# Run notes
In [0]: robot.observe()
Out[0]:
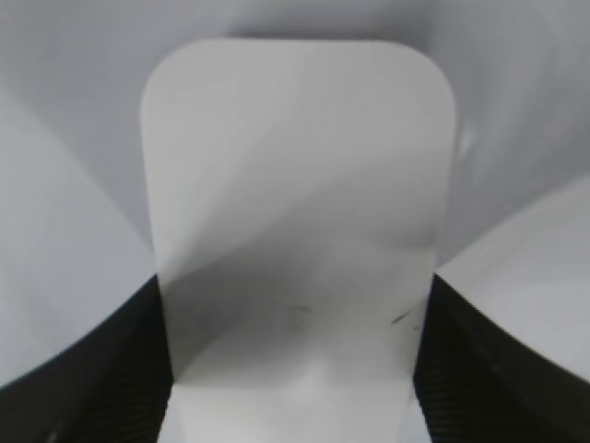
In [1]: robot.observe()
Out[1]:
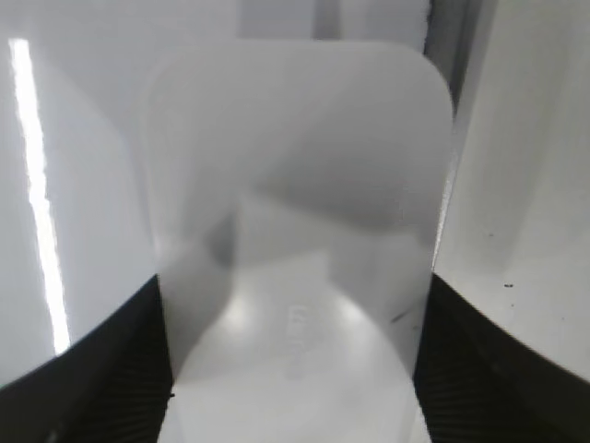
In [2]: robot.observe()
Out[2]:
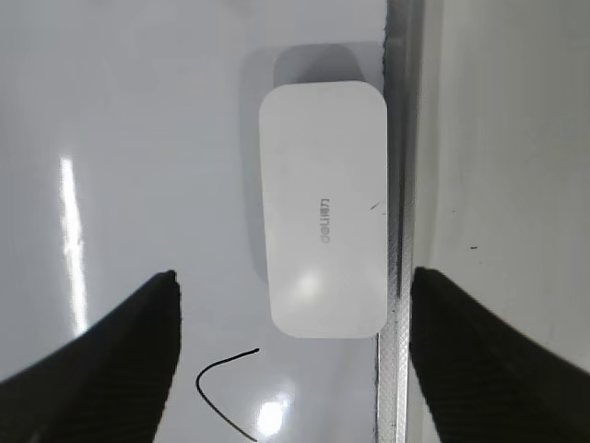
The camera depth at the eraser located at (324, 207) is 8in.
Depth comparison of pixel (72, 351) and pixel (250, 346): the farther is pixel (250, 346).
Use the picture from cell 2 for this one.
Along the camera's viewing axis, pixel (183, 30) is 9in out.
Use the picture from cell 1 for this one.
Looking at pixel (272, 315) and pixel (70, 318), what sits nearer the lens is pixel (272, 315).
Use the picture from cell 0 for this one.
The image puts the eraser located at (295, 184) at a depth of 4in.
